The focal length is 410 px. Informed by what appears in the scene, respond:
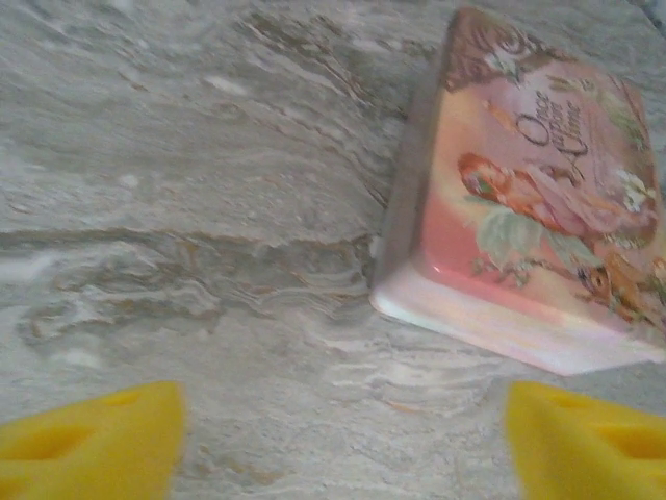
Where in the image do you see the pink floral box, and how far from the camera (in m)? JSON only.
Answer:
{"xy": [531, 219], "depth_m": 0.242}

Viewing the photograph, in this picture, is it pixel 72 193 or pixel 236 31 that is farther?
pixel 236 31

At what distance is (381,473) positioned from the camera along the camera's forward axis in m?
0.24

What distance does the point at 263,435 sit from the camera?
230mm

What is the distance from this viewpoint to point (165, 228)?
0.864 feet

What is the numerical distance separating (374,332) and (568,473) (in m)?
0.21

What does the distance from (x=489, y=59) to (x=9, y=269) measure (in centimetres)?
34.2

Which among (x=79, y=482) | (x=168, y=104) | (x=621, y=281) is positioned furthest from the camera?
(x=168, y=104)

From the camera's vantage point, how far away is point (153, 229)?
0.855 ft

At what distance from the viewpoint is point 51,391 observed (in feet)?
0.69

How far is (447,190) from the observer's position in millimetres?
232

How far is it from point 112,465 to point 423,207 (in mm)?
189

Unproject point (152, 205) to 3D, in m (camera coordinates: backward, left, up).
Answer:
(-0.267, 0.122, 0.029)

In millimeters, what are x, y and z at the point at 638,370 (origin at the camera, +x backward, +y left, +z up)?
(-331, -246, -98)

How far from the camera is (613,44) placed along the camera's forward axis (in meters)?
0.56

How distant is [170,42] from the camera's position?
32.8cm

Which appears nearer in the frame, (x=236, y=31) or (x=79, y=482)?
(x=79, y=482)

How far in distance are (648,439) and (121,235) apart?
0.873 feet
